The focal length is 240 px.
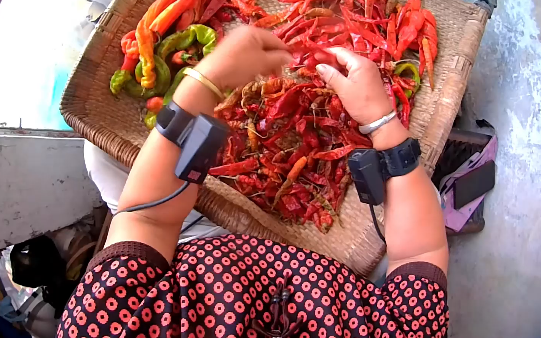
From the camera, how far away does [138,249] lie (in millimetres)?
199

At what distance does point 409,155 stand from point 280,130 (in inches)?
8.03

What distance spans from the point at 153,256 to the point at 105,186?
0.218 m

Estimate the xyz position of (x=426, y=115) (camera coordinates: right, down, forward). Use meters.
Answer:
(0.266, -0.081, 0.325)

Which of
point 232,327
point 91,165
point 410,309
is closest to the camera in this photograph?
point 232,327

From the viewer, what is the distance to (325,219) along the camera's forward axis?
0.374 m

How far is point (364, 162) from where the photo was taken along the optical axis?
0.800 feet

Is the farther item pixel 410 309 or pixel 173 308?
pixel 410 309

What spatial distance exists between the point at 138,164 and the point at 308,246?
29.5 centimetres

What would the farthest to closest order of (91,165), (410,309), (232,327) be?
(91,165)
(410,309)
(232,327)

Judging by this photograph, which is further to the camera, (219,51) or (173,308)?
(219,51)

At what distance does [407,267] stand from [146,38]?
495 mm

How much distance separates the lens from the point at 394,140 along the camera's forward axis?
0.240 metres

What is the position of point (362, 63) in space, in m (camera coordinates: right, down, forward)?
(0.109, -0.116, 0.235)

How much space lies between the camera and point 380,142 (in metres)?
0.250

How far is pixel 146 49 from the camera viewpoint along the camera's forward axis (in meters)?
0.272

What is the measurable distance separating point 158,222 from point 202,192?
0.268 ft

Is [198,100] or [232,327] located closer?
[232,327]

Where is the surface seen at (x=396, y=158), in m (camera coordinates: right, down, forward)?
(0.148, -0.008, 0.245)

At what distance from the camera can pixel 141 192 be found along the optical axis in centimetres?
23.1

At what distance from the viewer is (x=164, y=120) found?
226 mm

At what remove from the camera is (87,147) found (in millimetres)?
318

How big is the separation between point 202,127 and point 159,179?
0.263 ft
